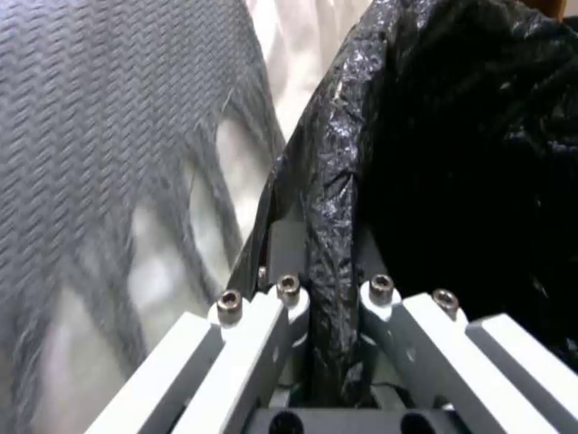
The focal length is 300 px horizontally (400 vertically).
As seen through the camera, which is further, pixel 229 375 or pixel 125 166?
pixel 125 166

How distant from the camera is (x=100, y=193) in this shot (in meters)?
0.18

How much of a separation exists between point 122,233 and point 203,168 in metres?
0.08

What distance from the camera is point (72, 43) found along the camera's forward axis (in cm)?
17.6

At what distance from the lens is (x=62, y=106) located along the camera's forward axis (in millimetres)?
169

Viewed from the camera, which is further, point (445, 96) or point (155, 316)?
point (155, 316)

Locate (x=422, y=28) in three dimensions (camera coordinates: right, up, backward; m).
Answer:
(0.057, 0.061, -0.125)

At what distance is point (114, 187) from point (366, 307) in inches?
6.79

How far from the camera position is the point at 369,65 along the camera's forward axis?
11.2 centimetres

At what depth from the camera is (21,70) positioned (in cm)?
15.7

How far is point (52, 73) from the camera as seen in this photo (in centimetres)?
16.7

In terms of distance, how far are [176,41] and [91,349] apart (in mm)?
174

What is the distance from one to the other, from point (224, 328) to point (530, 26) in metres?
0.18

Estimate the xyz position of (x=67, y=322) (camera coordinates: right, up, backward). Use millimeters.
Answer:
(-127, -45, -166)

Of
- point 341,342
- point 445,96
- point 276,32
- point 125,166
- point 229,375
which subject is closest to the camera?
point 229,375

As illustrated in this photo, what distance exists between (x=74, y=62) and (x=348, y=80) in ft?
0.55

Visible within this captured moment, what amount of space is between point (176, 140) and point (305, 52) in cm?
22.0

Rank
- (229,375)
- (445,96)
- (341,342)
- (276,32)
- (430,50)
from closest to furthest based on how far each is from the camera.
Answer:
(229,375), (341,342), (430,50), (445,96), (276,32)

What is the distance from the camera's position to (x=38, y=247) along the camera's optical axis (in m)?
0.16

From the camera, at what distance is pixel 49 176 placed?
162 millimetres

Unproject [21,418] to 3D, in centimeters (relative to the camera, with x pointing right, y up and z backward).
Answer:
(-13.7, -7.8, -14.9)

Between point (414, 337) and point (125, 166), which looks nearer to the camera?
point (414, 337)

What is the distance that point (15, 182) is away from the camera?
5.94 inches
